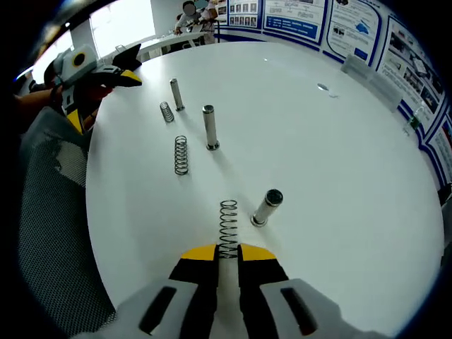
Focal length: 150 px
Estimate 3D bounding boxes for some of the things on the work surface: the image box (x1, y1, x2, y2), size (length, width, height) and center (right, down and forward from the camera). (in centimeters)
metal pin: [251, 189, 283, 227]; [1.2, 1.2, 5.6]; [3.0, 3.3, 11.3] cm
metal pin: [203, 105, 220, 150]; [1.3, 0.9, 5.7]; [-1.7, -4.3, 16.2] cm

